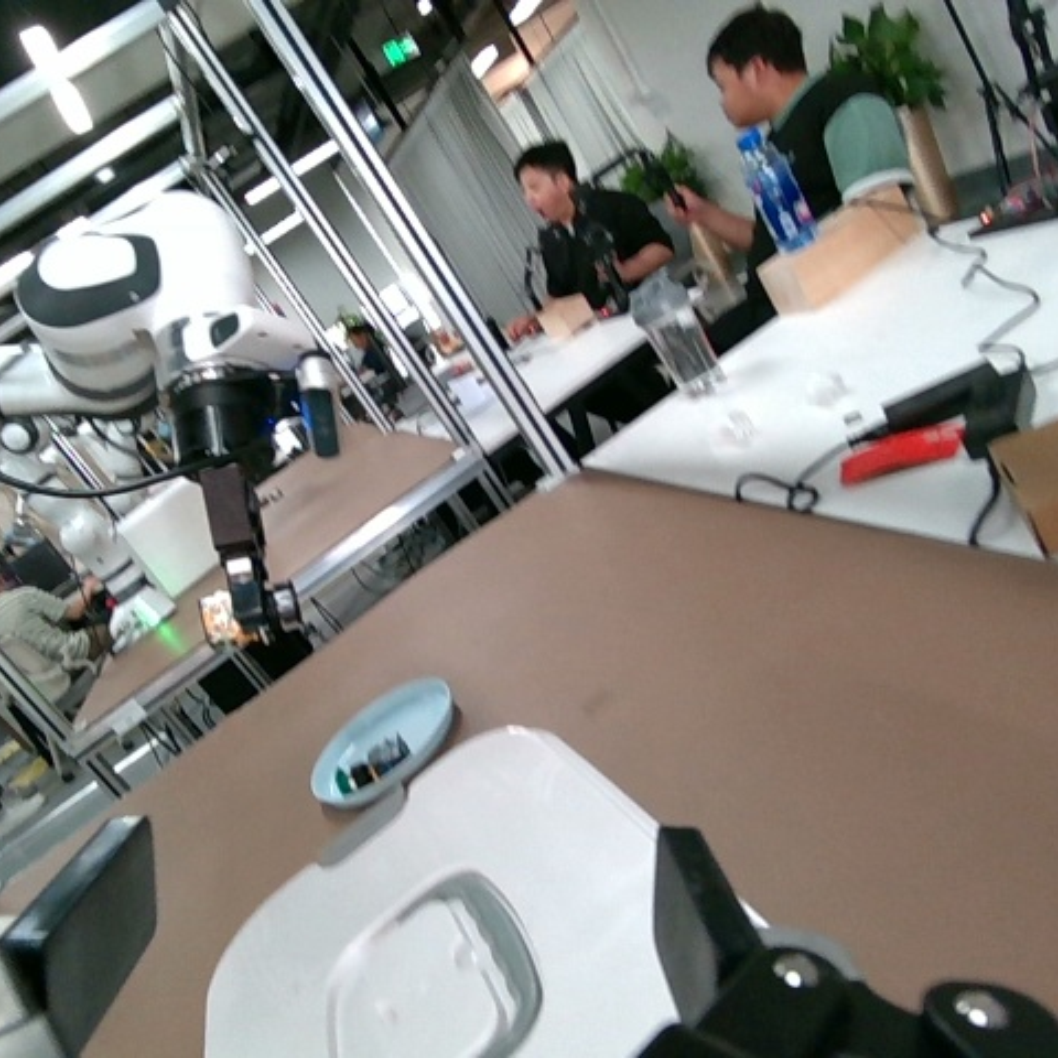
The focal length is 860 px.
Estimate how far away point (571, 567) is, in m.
1.096
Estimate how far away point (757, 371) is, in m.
1.343
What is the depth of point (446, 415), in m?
2.132
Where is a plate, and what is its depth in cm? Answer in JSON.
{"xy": [415, 710], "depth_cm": 95.2}
